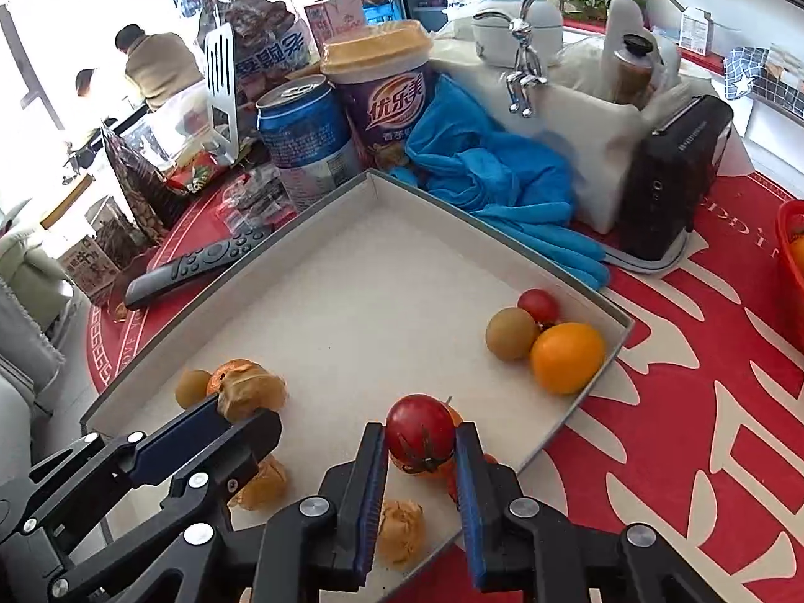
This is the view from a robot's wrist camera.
Set the gripper width for the brown kiwi-like fruit at x=512, y=330: how wide is it? Tell me briefly.
Just about 2.4 cm.
What's the 3D distance the brown kiwi-like fruit at x=512, y=330 to the tomato at x=419, y=422? Tell me briefly.
Best guess: 8.5 cm.
Who's farther from the camera here, the tomato at x=419, y=422 or the brown kiwi-like fruit at x=512, y=330? Answer in a sentence.
The brown kiwi-like fruit, it's more distant.
